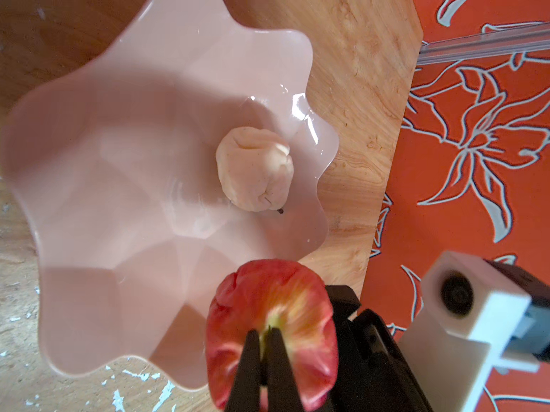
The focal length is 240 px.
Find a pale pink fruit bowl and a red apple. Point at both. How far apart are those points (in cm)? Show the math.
Pale pink fruit bowl: pixel (110, 138), depth ≈ 13.8 cm
Red apple: pixel (273, 294), depth ≈ 10.2 cm
Gap across the image ≈ 11.7 cm
Depth gap = 13.8 - 10.2 = 3.6 cm
Straight-line distance = sqrt(gap across the image^2 + depth gap^2) = sqrt(11.7^2 + 3.6^2) = 12.2 cm
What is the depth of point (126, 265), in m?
0.165
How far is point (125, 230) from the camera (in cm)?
16.4
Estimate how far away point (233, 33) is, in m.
0.154
